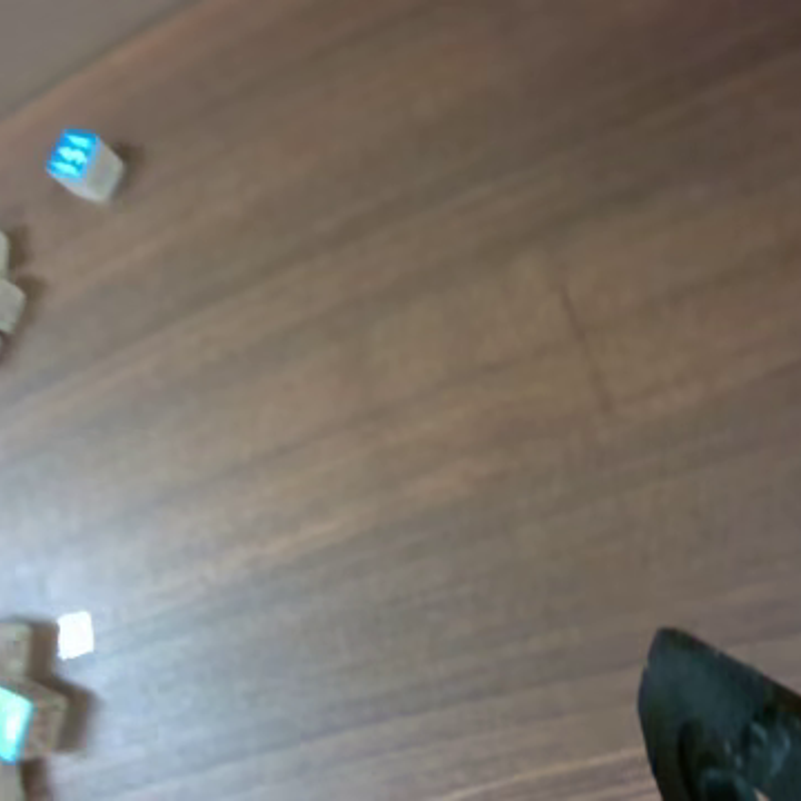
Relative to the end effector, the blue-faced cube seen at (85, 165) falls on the left.
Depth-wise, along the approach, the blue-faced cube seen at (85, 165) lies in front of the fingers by 15.5 in.
